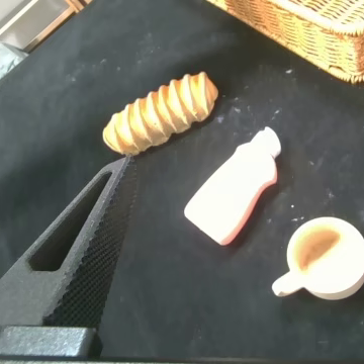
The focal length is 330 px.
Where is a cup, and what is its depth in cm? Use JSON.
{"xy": [327, 259], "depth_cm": 26.7}
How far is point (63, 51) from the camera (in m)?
0.59
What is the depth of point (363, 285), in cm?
24.9
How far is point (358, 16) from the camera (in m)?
0.36
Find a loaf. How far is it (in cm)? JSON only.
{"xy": [160, 109], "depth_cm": 37.2}
